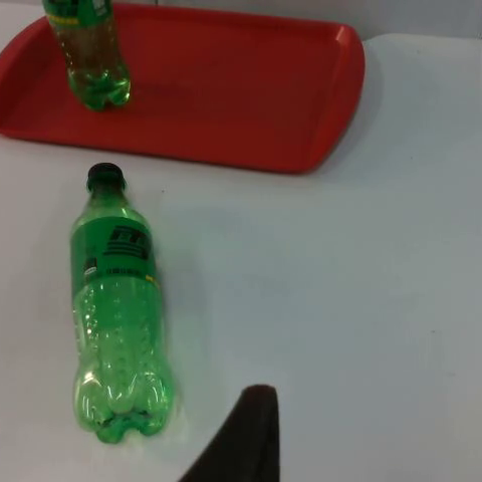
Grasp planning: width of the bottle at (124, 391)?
Something like 59 millimeters.
